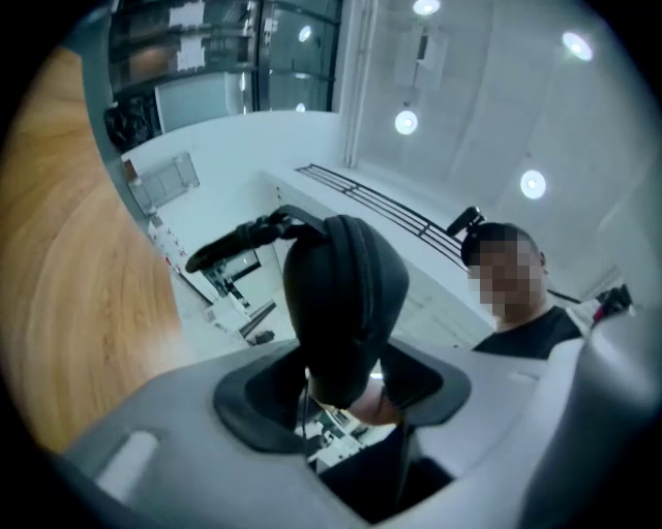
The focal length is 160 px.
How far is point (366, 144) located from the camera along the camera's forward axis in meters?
3.53

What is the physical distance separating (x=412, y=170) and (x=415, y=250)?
3.03m

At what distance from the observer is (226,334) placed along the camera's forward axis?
3144 millimetres

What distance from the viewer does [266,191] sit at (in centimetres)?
294.3

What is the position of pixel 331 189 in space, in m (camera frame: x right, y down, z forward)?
(-0.098, -1.133, 2.281)

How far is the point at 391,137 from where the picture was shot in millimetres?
3155

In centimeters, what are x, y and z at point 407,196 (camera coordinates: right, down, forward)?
(153.3, -146.2, 314.6)

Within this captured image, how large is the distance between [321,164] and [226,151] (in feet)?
7.13

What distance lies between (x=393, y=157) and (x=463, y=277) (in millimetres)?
3508

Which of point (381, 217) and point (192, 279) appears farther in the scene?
point (192, 279)

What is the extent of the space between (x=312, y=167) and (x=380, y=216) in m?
2.23

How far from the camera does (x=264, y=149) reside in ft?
7.74

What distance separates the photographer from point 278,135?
2.37 m

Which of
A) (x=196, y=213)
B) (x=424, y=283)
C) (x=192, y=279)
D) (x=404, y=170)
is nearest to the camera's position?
(x=424, y=283)

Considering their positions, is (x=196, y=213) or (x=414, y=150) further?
(x=414, y=150)

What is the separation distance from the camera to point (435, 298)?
1.56m

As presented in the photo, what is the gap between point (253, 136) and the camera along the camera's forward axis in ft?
6.86
